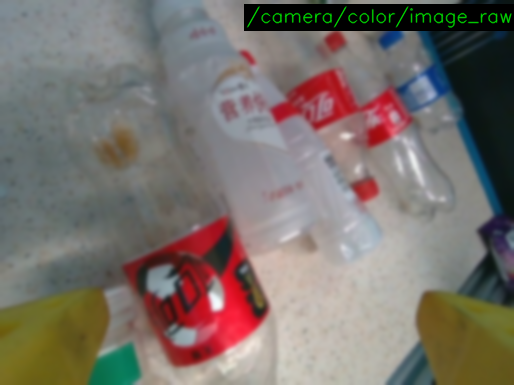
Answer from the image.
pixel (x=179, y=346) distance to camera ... 16.4 cm.
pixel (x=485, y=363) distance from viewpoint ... 6.7 cm.
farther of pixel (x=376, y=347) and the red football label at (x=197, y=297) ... Pixel (x=376, y=347).
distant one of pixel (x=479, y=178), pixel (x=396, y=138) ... Pixel (x=479, y=178).
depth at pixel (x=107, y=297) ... 16.0 cm.
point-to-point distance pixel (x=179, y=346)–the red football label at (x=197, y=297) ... 2.9 cm.
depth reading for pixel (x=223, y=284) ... 16.8 cm.
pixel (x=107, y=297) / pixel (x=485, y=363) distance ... 15.8 cm.
